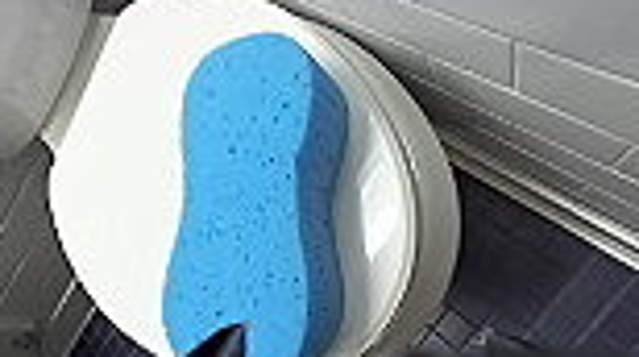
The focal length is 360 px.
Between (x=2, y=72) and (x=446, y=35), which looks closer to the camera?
(x=446, y=35)

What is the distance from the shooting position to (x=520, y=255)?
0.611m

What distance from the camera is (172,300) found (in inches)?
9.53

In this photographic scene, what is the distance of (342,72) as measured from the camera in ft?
0.943

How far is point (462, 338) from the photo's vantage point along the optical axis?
62.5 centimetres

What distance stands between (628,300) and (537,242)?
0.435ft

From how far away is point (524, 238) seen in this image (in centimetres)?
61.3

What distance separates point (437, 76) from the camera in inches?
14.07

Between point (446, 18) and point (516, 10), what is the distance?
0.191ft

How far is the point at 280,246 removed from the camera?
0.217 m

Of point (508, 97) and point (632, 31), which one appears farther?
point (508, 97)

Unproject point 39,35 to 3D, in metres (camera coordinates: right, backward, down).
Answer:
(-0.371, -0.460, -0.190)

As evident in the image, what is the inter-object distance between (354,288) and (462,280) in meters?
0.458

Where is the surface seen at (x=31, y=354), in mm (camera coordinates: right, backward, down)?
(-806, -961, 493)

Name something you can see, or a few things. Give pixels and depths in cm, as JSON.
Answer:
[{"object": "sponge", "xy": [255, 193], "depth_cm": 23.1}, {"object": "lid", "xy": [118, 193], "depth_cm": 43.0}]

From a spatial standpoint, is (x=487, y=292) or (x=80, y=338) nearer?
(x=487, y=292)

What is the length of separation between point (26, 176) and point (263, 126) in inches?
30.29

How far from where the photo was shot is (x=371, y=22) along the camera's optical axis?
0.331m
